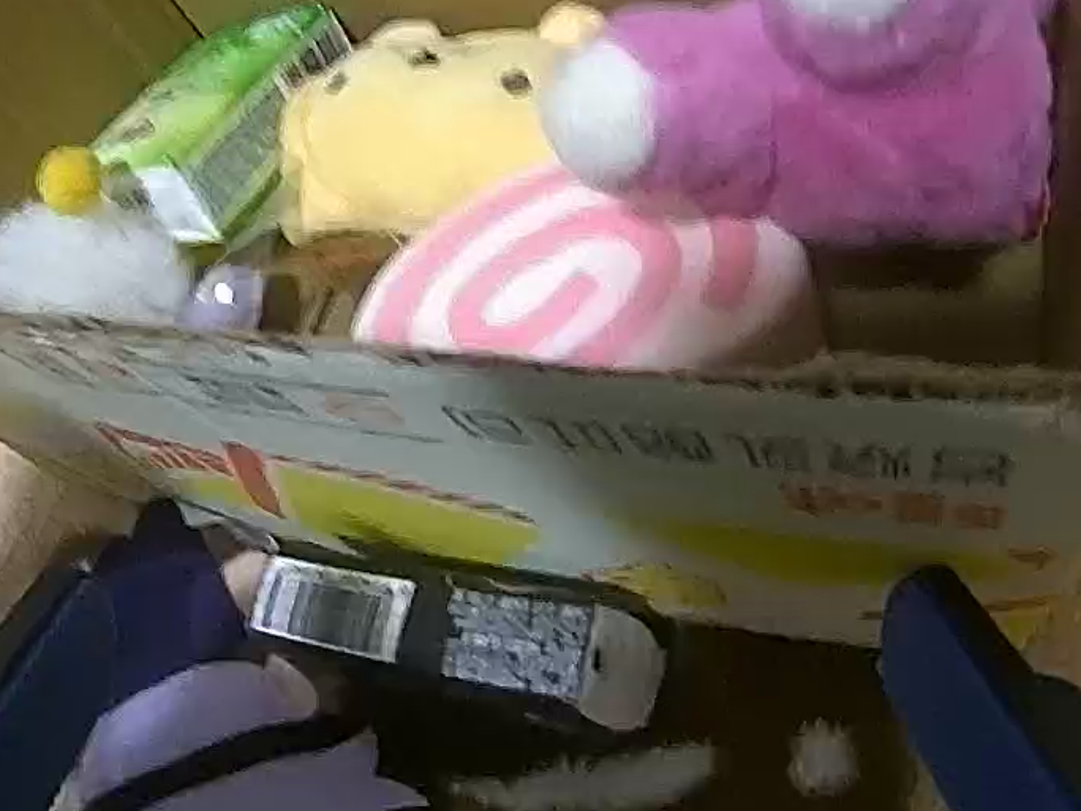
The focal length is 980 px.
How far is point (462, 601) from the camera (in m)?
0.151
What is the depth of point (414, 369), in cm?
9.0
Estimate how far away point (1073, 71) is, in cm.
13.7
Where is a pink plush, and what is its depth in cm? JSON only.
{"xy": [852, 78], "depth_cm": 11.2}
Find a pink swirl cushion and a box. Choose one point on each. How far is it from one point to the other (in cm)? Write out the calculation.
Pink swirl cushion: pixel (583, 283), depth ≈ 15.1 cm
Box: pixel (662, 473), depth ≈ 9.9 cm
Difference in the image plane ≈ 2.1 cm
Depth difference = 15.1 − 9.9 = 5.2 cm
Distance = √(difference in the image plane² + depth difference²) = √(2.1² + 5.2²) = 5.6 cm
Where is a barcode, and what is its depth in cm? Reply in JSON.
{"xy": [335, 612], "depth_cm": 15.8}
